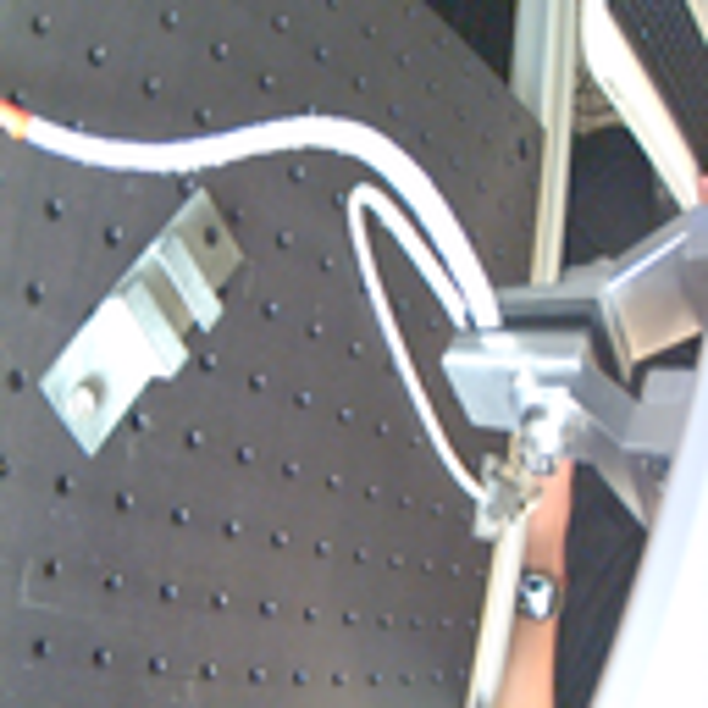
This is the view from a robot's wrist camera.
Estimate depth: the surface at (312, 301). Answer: Its depth is about 27.0cm.
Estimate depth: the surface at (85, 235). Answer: Its depth is about 20.6cm.
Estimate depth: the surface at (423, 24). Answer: Its depth is about 31.4cm.
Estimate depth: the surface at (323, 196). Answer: Its depth is about 27.3cm.
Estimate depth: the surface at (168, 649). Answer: Its depth is about 22.7cm.
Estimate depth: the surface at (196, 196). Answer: Its depth is about 23.1cm.
